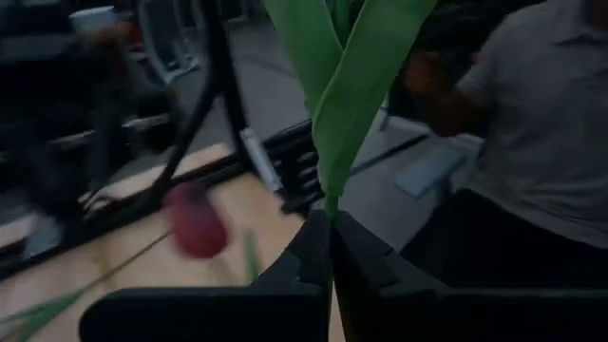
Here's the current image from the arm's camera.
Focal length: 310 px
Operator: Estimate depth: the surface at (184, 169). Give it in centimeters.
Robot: The depth is 73.0 cm.
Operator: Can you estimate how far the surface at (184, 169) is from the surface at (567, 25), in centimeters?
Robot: About 81.2 cm.
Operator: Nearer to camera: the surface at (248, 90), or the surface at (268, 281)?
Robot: The surface at (268, 281), I think.
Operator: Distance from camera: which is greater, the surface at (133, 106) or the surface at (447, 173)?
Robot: The surface at (447, 173) lies farther out.
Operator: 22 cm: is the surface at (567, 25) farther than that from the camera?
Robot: Yes.
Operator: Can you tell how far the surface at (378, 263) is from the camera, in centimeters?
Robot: Looks like 6.8 cm.
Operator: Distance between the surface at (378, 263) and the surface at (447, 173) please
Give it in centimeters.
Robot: Around 89.3 cm, point to point.
